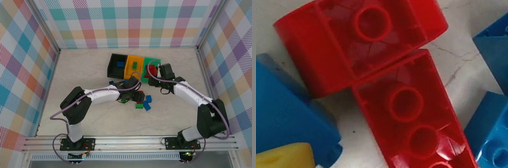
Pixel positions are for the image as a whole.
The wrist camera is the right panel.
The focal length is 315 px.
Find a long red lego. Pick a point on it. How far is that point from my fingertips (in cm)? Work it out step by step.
Where the fingertips would meet: at (414, 160), depth ≈ 9.3 cm
Long red lego: at (409, 129), depth ≈ 11.7 cm
Ahead = object depth − fingertip depth = 11.7 − 9.3 = 2.4 cm
Right of the fingertips ≈ -0.2 cm
Down from the fingertips ≈ -0.3 cm
Straight-line distance = √(ahead² + right² + down²) = √(2.4² + (-0.2)² + (-0.3)²) = 2.4 cm
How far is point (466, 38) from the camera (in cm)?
14.8
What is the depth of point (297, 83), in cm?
12.3
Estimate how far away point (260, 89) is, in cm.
9.3
